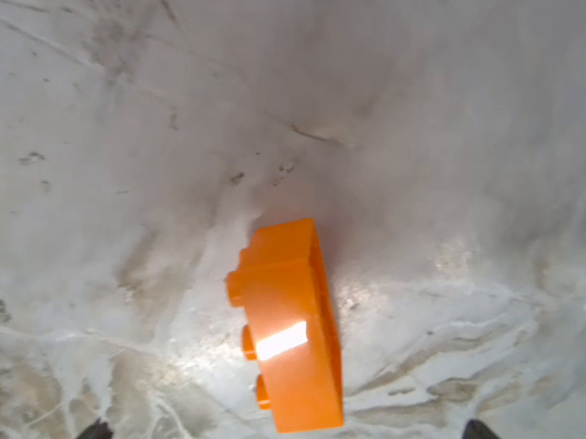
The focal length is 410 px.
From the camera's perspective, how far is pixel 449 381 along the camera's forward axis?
0.142 metres

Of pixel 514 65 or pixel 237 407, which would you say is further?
pixel 237 407

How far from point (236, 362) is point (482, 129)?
10.8 centimetres

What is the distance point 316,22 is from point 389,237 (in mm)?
64

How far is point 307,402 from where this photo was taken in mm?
110

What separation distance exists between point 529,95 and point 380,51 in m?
0.043

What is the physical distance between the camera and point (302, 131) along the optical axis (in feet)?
0.398

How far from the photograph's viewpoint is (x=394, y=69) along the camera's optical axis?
0.375 ft

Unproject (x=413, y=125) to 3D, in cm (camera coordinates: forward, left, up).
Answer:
(11.8, -3.5, 2.6)

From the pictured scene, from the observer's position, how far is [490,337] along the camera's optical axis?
13.6 centimetres

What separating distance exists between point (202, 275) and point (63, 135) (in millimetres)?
61

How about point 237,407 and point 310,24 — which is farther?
point 237,407

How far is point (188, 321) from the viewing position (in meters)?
0.144

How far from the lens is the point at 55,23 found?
0.118 metres

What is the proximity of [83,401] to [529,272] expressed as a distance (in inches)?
6.57

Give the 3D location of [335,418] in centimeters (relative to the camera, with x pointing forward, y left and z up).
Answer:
(11.2, -1.1, -5.1)

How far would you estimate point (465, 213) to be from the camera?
0.124 meters

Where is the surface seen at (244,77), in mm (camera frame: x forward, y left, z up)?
(118, 14, 39)

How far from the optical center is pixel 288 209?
129 mm

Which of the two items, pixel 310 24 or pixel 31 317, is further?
pixel 31 317

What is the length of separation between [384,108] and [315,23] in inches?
1.17
